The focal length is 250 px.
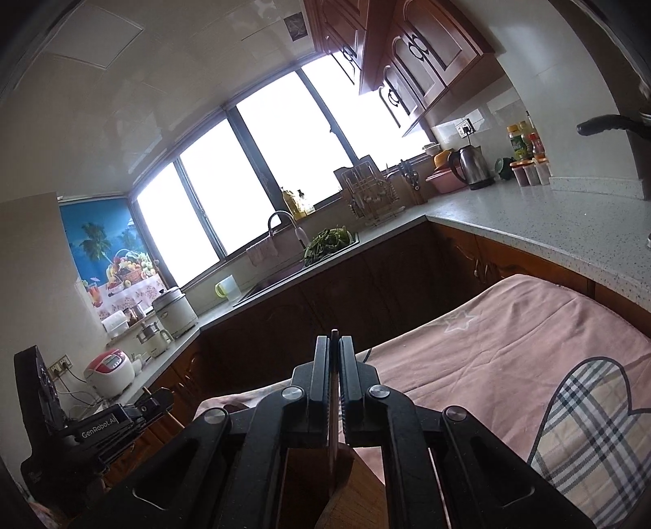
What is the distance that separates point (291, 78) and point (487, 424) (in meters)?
2.333

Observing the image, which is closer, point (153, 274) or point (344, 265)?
point (344, 265)

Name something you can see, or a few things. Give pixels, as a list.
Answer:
- thin chopstick [334, 407]

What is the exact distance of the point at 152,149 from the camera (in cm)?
155.6

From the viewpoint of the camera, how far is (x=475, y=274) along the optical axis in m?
0.749

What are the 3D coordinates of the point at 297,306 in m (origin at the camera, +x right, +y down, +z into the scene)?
(-0.174, 0.142, 1.286)

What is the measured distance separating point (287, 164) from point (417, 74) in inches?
48.60

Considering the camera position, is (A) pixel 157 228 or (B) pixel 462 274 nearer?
(B) pixel 462 274

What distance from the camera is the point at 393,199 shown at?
145.3 cm

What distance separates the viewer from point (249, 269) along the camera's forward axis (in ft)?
6.007

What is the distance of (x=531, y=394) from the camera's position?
188 mm

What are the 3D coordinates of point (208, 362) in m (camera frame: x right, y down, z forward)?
(-0.734, 0.503, 1.325)

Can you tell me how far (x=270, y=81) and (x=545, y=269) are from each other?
86.54 inches

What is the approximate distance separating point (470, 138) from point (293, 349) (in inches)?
64.20

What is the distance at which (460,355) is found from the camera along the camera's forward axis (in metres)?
0.319

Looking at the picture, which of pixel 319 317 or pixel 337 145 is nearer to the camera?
pixel 319 317

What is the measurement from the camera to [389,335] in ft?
4.308

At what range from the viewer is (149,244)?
199.4 cm
